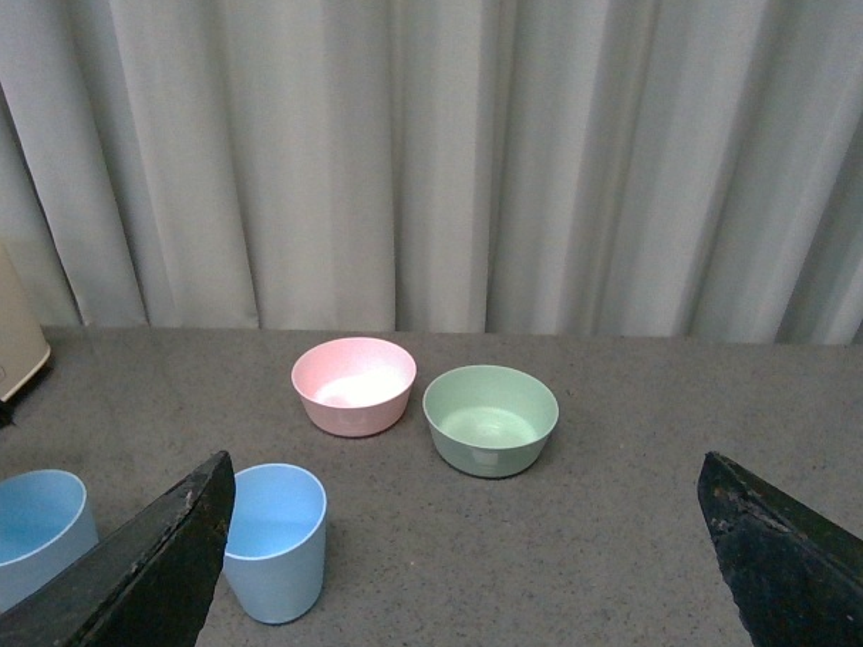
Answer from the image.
Seen from the wrist camera, the cup located at <276, 532> is offset from the fingertips by ten centimetres to the left.
The camera depth at the cup located at <276, 532> is forty-one centimetres.
For the jaws to point directly at the cup located at <276, 532>, the camera frame direction is down.
